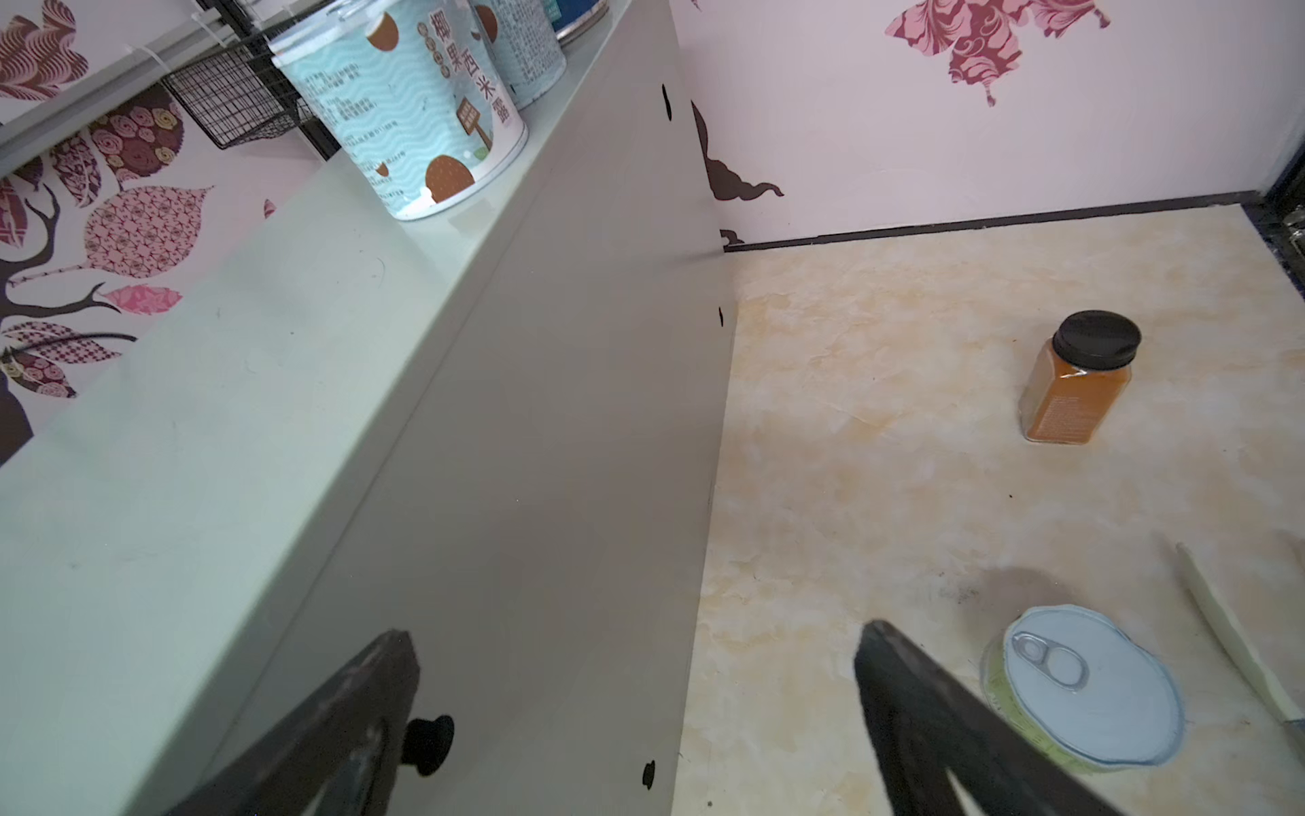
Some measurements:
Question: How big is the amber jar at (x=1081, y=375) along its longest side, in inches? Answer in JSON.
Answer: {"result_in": 4.2}

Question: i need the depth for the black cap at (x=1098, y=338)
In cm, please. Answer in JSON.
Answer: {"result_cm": 31.5}

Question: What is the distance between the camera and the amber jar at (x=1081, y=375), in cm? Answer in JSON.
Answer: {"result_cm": 32.3}

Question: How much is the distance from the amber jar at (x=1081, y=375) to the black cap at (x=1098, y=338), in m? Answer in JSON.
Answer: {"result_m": 0.026}

